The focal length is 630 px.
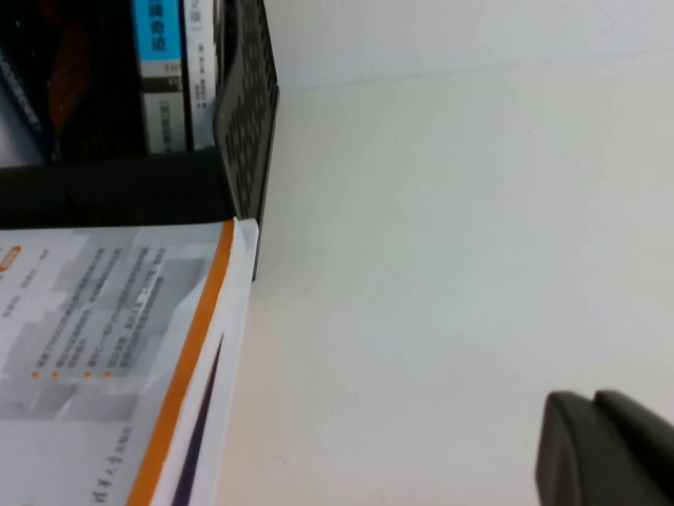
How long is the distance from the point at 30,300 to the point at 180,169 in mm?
95

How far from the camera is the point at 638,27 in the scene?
0.543 metres

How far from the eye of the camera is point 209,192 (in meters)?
0.335

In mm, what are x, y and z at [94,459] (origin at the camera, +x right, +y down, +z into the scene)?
(-81, 69, 222)

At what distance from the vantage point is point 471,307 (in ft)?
1.126

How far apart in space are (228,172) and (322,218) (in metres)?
0.099

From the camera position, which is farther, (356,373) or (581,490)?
(356,373)

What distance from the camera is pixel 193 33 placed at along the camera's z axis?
1.054ft

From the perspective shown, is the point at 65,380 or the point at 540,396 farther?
the point at 540,396

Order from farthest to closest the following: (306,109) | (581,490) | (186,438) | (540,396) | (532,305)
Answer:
(306,109)
(532,305)
(540,396)
(186,438)
(581,490)

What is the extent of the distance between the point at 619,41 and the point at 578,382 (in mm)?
375

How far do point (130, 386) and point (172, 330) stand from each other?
31 mm

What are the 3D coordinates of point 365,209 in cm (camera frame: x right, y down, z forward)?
(2.5, -3.5, 42.2)

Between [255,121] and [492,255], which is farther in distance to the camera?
[255,121]

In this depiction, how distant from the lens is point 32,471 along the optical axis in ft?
0.723

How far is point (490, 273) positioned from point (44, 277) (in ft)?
0.768

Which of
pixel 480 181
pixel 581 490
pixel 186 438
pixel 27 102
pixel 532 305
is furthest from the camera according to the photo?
pixel 480 181

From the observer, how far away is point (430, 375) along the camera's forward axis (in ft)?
1.019

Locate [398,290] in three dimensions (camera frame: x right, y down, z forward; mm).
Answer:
(40, 17, 359)

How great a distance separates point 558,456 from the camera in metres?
0.105

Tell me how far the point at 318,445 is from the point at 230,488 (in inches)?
1.67

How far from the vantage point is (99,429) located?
232 millimetres

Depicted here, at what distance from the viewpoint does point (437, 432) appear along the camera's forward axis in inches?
11.26
